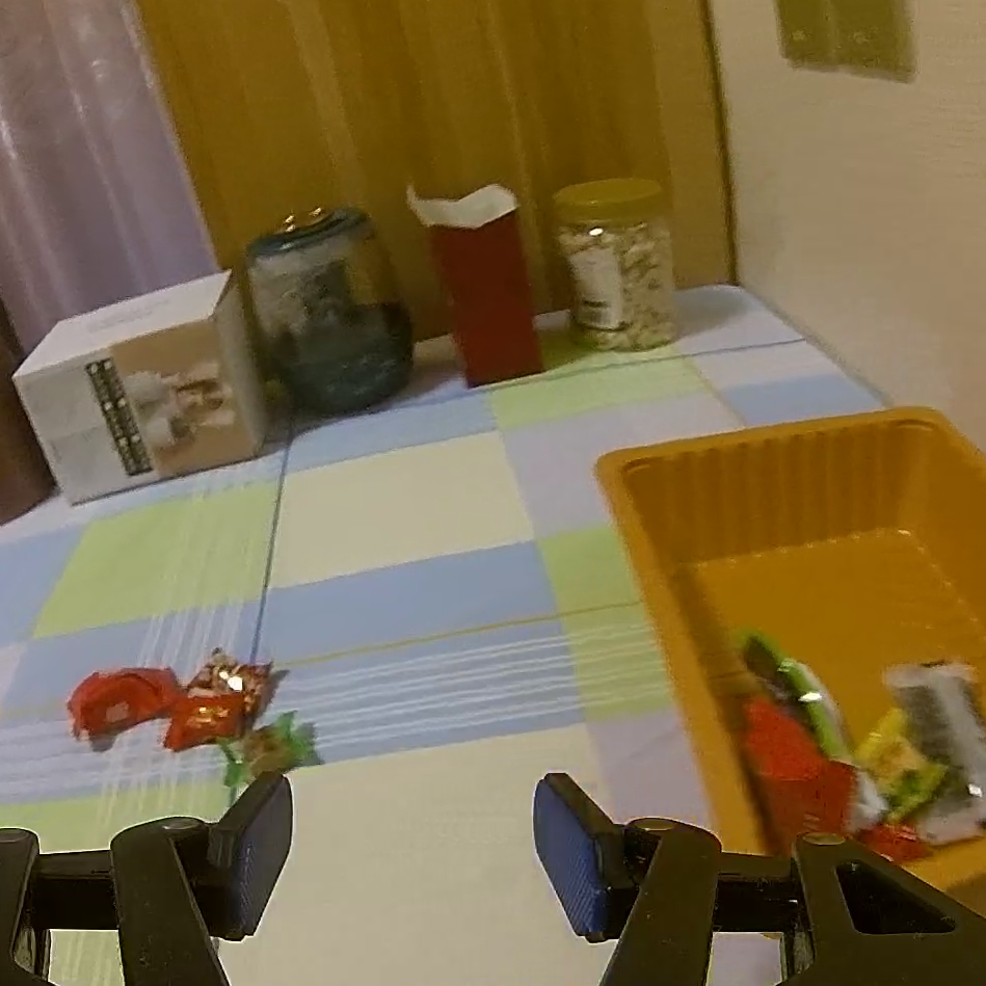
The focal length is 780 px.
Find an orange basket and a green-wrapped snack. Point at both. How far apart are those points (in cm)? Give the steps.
Orange basket: pixel (868, 543), depth ≈ 39.1 cm
Green-wrapped snack: pixel (285, 745), depth ≈ 37.0 cm
Difference across the image ≈ 33.9 cm
Depth difference = 39.1 - 37.0 = 2.1 cm
Straight-line distance = √(difference across the image² + depth difference²) = √(33.9² + 2.1²) = 34.0 cm
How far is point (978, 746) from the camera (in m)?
0.25
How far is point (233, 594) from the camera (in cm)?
50.1
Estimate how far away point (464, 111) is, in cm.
60.7
